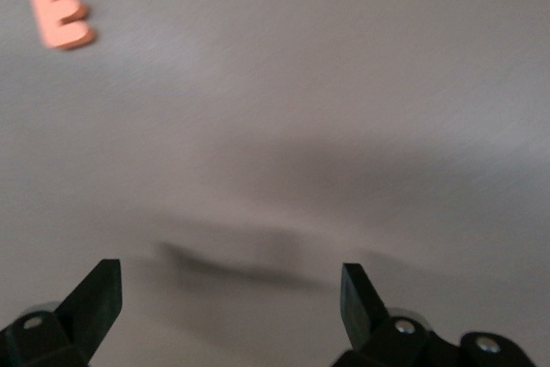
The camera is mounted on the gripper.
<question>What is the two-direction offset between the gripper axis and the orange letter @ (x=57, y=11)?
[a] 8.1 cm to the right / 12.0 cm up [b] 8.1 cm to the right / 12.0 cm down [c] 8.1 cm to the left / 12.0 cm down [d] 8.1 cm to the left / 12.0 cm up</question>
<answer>[d] 8.1 cm to the left / 12.0 cm up</answer>
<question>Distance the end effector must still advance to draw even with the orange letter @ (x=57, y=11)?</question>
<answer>1.8 cm.</answer>
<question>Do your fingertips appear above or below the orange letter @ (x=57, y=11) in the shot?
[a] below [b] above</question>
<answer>[a] below</answer>
